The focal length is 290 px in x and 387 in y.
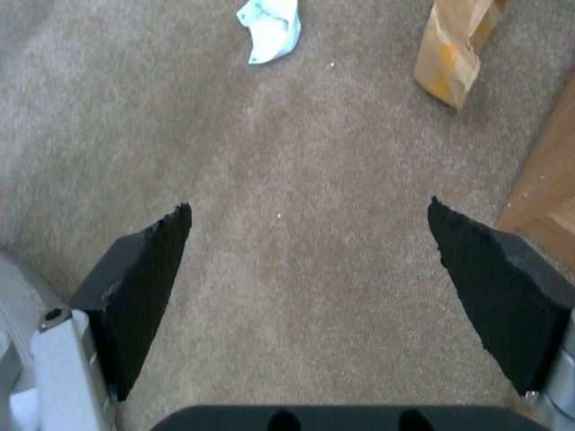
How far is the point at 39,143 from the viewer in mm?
510

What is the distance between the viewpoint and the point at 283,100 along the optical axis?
1.521ft

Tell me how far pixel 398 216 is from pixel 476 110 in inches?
6.51

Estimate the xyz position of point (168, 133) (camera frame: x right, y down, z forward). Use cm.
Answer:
(-19.6, -10.0, 47.9)

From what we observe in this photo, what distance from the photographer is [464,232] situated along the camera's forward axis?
0.105 metres

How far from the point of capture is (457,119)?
418 mm

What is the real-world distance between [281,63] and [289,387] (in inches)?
14.54

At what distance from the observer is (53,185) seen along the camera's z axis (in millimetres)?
488

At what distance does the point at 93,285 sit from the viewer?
8.0 centimetres

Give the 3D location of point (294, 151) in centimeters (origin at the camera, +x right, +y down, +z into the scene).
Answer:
(0.9, -7.2, 44.1)

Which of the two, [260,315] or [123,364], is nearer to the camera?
[123,364]

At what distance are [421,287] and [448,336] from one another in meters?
0.053

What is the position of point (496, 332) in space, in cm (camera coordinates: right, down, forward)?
(6.6, 2.8, 9.2)

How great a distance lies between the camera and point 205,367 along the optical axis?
1.293ft

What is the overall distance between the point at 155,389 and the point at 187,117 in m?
0.312

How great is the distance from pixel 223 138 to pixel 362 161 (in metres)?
0.217

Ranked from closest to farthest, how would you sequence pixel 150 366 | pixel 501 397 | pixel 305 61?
pixel 501 397 → pixel 150 366 → pixel 305 61

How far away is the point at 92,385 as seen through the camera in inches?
2.40

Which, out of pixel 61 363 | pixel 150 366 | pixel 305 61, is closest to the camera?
pixel 61 363

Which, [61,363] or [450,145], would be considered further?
[450,145]

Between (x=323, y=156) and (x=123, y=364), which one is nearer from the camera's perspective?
(x=123, y=364)

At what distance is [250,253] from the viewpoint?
41.7 centimetres
